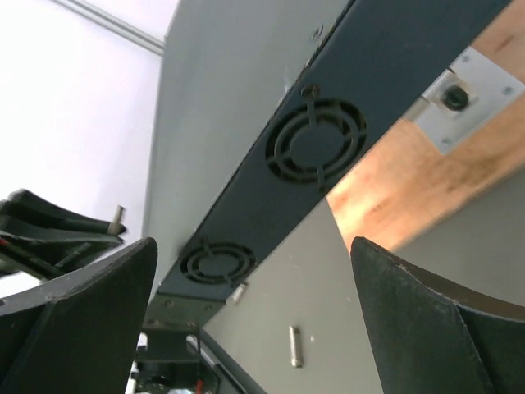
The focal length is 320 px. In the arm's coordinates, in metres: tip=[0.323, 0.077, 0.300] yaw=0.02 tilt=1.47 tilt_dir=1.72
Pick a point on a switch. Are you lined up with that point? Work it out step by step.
Switch: pixel (455, 98)
Going straight down, the gripper lands at: (254, 243)
Offset right in the picture: about 0.051 m
Offset up in the picture: about 0.205 m
Picture right, in the arm's axes = (cos(yaw), sin(yaw)) = (cos(0.02), sin(0.02)) = (1.000, 0.020)
Picture up, in the arm's axes = (-sin(yaw), cos(yaw)) = (-0.020, 1.000)
Move = offset right * picture right + offset up * picture up = 0.051 * (1.000, 0.020) + 0.205 * (-0.020, 1.000) = (0.047, 0.206) m
Goal = tip + move = (0.323, 0.077) + (0.047, 0.206) = (0.370, 0.283) m
Length of the move = sqrt(0.047^2 + 0.206^2) = 0.211 m
Lined up (within 0.02 m)? 0.211 >= 0.02, so no
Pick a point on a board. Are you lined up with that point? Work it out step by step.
Board: pixel (394, 190)
Going straight down, the gripper lands at: (254, 243)
Offset right in the picture: about -0.064 m, after correcting for the viewing angle (in raw pixels, the point is right of the landing spot)
Offset up in the picture: about 0.165 m
Picture right, in the arm's axes = (cos(yaw), sin(yaw)) = (cos(0.02), sin(0.02)) = (1.000, 0.020)
Picture up, in the arm's axes = (-sin(yaw), cos(yaw)) = (-0.020, 1.000)
Move = offset right * picture right + offset up * picture up = -0.064 * (1.000, 0.020) + 0.165 * (-0.020, 1.000) = (-0.067, 0.164) m
Goal = tip + move = (0.323, 0.077) + (-0.067, 0.164) = (0.256, 0.241) m
Length of the move = sqrt((-0.067)^2 + 0.164^2) = 0.177 m
Lined up (within 0.02 m)? 0.177 >= 0.02, so no
